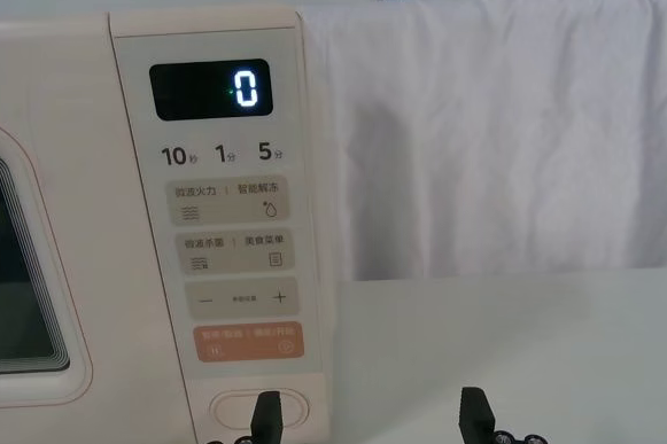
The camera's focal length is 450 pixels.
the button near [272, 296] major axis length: 5.7 cm
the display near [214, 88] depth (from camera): 20.0 cm
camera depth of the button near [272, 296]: 23.8 cm
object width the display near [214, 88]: 2.3 cm
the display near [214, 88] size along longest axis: 5.2 cm
